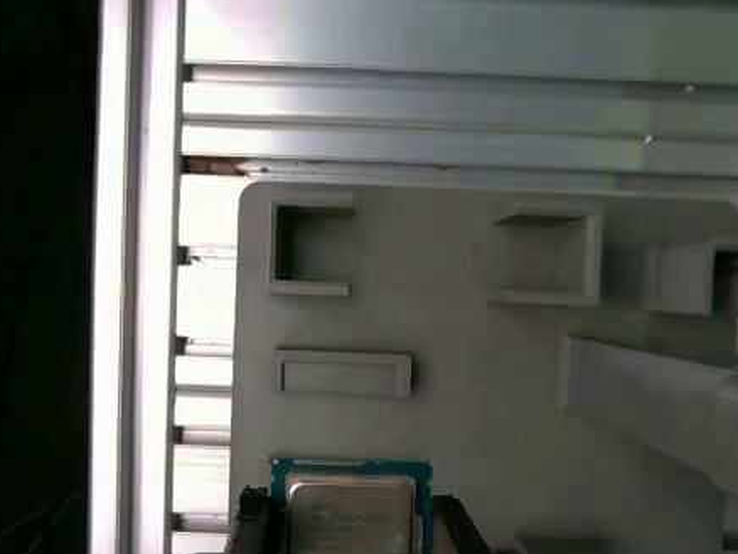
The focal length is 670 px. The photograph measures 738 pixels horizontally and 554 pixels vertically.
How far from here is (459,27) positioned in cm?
29.9

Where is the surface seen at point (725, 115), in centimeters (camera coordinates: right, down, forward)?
(15.6, -7.1, 30.6)

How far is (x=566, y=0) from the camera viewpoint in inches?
11.87

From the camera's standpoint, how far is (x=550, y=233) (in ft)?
0.958

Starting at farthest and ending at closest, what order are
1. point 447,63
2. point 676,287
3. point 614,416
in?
point 447,63
point 676,287
point 614,416

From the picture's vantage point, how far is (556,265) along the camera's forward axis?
0.940ft

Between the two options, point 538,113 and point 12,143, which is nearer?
point 538,113

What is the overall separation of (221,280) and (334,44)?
0.375 feet

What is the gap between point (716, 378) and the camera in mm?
173

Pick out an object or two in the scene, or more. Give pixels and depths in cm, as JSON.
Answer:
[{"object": "grey holder tray", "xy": [460, 315], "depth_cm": 29.0}, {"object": "cpu", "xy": [351, 541], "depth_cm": 15.2}]

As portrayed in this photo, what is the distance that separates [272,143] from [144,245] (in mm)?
72

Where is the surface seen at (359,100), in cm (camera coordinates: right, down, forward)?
(-0.4, -7.7, 29.7)

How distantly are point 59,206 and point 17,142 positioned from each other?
12.8 centimetres

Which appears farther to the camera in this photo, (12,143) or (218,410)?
(12,143)

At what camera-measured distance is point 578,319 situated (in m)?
0.294

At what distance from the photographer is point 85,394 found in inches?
43.59

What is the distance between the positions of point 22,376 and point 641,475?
1077 mm

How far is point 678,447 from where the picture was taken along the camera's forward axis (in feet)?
0.629
